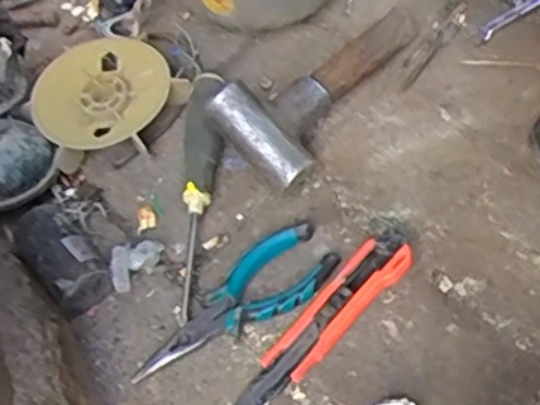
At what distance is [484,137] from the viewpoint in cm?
59.8

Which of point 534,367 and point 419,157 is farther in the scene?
point 419,157

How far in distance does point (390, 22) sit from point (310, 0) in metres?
0.07

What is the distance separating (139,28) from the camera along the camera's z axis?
67.8cm

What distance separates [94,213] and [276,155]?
15.6 cm

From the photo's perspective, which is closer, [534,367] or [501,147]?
[534,367]

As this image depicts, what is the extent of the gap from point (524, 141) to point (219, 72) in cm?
26.5

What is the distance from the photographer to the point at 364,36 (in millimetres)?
633

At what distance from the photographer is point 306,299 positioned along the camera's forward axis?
53.2 centimetres

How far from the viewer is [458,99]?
620 mm

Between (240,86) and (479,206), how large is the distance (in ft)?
0.67

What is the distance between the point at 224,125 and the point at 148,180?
0.08m

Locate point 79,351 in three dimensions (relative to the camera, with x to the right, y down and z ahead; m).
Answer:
(-0.137, 0.107, 0.545)

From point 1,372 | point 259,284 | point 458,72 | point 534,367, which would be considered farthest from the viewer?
point 458,72

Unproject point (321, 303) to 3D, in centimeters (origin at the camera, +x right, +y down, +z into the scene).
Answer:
(3.7, 7.1, 52.6)

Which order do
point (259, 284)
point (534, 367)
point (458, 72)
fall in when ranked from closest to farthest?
point (534, 367) → point (259, 284) → point (458, 72)

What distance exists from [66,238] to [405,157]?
26.7 centimetres

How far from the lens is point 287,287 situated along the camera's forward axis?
1.792 ft

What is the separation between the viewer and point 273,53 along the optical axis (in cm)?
67.0

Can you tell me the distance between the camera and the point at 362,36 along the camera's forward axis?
63.2cm

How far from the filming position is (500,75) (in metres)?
0.63

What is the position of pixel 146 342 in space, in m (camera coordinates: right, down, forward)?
(-0.090, 0.101, 0.545)

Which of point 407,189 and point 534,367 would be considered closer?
point 534,367
